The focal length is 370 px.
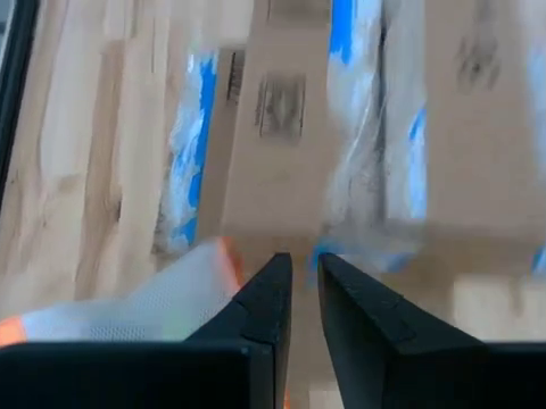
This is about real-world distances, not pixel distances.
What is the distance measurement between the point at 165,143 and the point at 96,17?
0.759 ft

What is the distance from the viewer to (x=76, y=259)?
39.1 centimetres

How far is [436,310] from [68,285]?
373 mm

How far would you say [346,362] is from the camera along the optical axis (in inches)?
3.16

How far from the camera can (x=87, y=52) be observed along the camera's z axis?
19.10 inches

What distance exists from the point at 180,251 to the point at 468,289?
29.3cm

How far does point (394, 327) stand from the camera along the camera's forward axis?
0.063 metres

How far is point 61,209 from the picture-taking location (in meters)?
0.411

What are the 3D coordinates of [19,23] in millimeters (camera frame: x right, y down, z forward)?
(-345, -248, 501)

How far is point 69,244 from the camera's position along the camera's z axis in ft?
1.304

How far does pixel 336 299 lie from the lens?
0.281 ft

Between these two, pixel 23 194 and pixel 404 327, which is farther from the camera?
pixel 23 194

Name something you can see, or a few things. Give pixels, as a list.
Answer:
- pouch [135,312]

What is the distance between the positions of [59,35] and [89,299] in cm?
36.2

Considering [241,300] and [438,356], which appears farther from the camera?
[241,300]

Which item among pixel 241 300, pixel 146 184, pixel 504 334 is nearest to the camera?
pixel 241 300

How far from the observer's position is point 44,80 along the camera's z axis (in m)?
0.474

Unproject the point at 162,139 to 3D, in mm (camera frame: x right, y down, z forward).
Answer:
(-131, -77, 435)
